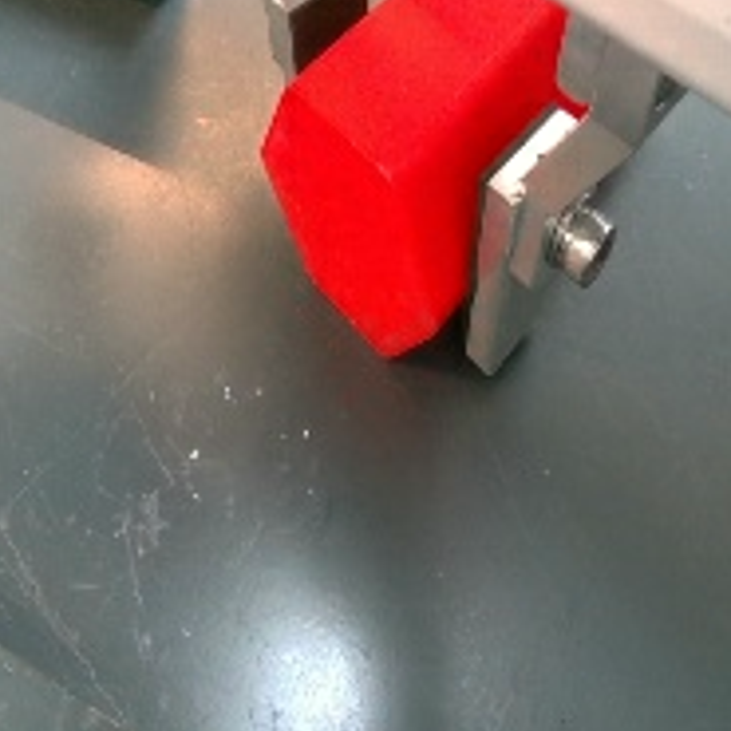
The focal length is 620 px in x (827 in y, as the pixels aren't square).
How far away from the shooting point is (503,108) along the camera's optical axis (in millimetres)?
128

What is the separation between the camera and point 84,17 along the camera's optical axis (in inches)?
7.57

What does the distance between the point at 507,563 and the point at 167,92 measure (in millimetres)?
135

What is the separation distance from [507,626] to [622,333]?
0.059 m

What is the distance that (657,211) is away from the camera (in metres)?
0.156

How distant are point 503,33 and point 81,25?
0.446 feet

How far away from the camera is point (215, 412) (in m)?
0.138

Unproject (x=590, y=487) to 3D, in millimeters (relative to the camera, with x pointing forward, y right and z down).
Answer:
(129, 47, 19)

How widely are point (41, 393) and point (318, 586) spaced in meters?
0.073

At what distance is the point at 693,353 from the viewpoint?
0.459ft

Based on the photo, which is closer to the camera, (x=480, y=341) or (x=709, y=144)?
(x=480, y=341)

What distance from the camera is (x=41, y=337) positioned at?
0.483 ft

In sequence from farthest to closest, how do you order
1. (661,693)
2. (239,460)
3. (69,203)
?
(69,203) → (239,460) → (661,693)

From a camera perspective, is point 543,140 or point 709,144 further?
point 709,144

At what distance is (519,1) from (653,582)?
0.313ft

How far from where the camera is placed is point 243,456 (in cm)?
13.4

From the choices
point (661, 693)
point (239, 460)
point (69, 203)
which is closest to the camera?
point (661, 693)

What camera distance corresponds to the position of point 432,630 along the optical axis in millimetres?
119

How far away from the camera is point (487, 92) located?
123 mm

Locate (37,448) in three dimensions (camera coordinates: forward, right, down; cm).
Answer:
(13.6, -7.2, 1.4)

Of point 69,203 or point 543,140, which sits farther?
point 69,203

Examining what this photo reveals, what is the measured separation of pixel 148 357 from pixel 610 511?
10.5cm

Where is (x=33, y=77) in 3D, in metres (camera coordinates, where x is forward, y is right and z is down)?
(0.182, -0.098, -0.064)
